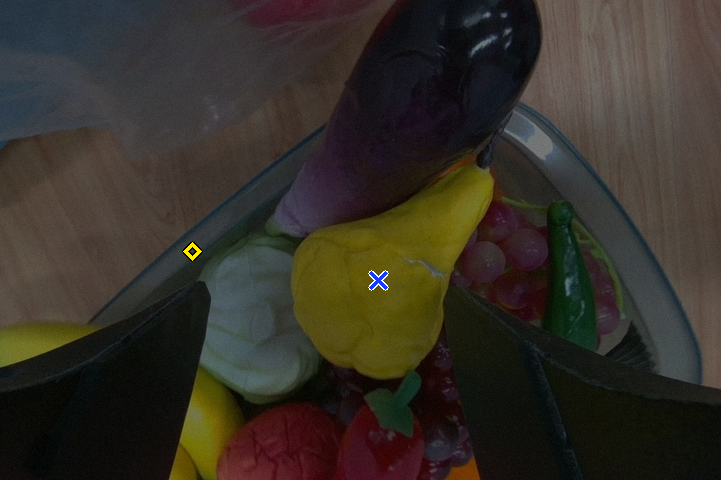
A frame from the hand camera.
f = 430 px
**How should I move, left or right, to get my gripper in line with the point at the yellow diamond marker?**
left

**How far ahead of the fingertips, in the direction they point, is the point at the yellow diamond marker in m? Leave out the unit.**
0.064

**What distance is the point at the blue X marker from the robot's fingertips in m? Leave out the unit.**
0.018

